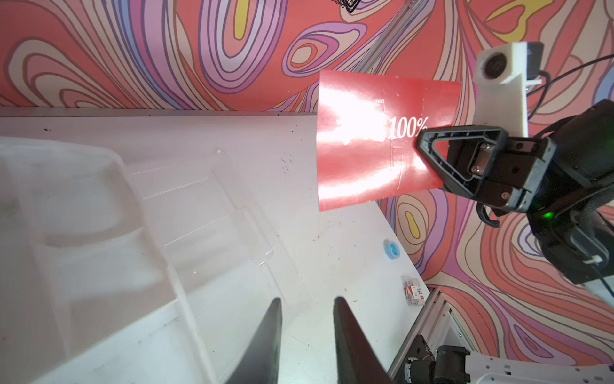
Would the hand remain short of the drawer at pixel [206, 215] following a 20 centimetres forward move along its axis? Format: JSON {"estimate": true}
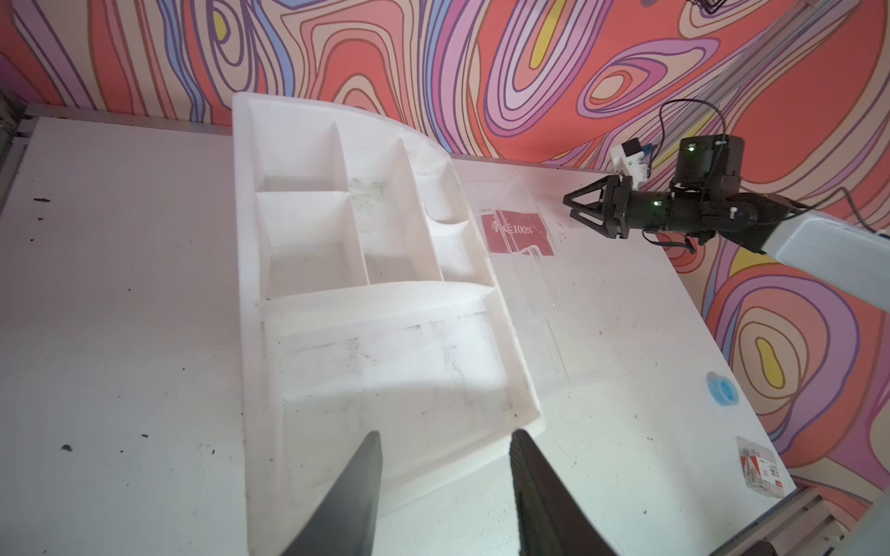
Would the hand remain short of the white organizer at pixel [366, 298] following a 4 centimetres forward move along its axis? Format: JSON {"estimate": true}
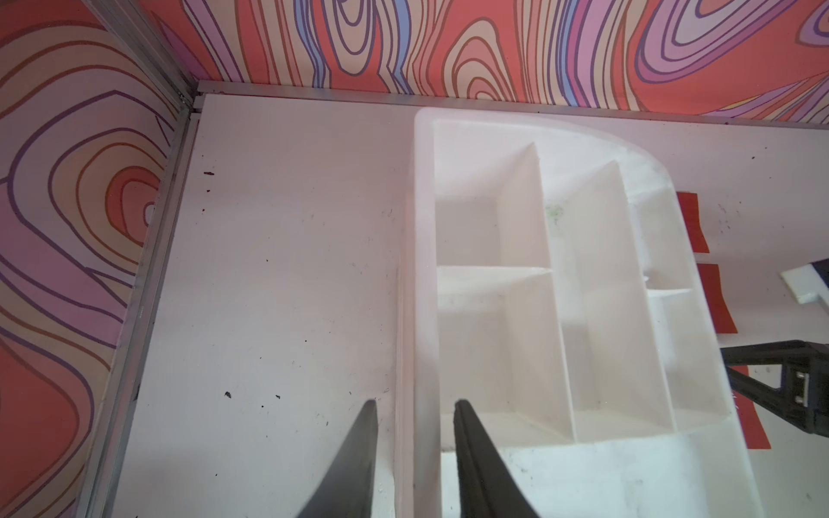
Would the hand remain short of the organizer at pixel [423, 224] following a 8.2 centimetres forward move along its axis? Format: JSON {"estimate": false}
